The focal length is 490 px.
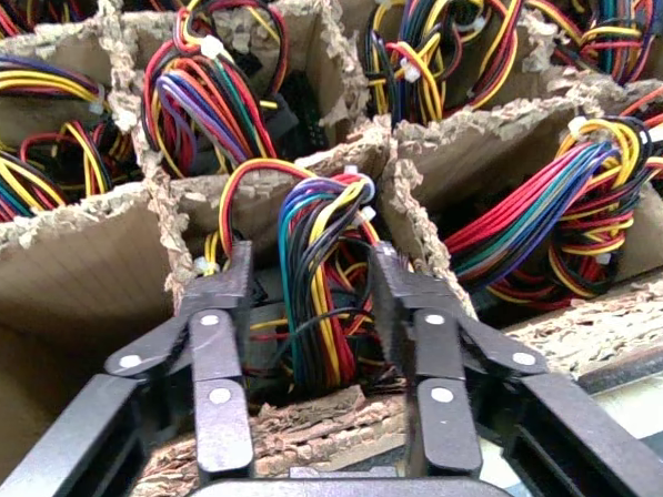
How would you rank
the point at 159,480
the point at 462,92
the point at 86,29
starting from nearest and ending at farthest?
1. the point at 159,480
2. the point at 86,29
3. the point at 462,92

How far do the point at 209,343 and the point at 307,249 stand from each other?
7.2cm

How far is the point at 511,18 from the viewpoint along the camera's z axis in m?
0.215

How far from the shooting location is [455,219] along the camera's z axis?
25.6 centimetres

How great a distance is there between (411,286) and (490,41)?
164 mm

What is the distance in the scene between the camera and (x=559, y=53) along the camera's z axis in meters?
0.237

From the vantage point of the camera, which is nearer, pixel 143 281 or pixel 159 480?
pixel 159 480

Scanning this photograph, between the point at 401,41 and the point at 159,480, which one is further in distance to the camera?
the point at 401,41

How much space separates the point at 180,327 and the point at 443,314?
5.7 centimetres

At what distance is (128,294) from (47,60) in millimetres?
101

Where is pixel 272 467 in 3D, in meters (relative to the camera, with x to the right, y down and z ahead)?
(-0.017, 0.061, 0.133)

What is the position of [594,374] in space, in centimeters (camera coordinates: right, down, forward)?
(8.4, 4.0, 16.4)

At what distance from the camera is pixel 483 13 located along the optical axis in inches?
9.01

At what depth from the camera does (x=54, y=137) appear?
0.189 metres

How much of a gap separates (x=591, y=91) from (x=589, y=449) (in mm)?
193

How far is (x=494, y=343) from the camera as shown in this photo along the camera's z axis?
0.101 m

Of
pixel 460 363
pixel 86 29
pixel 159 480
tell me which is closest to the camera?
pixel 460 363

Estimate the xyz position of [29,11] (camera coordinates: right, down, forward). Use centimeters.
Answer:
(-12.7, -10.0, 19.0)

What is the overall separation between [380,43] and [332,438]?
5.84 inches

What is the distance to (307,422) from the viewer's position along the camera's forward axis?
145 mm

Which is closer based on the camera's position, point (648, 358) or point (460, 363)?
point (460, 363)

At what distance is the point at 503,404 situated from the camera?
0.311ft

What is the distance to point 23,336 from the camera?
20.8 cm
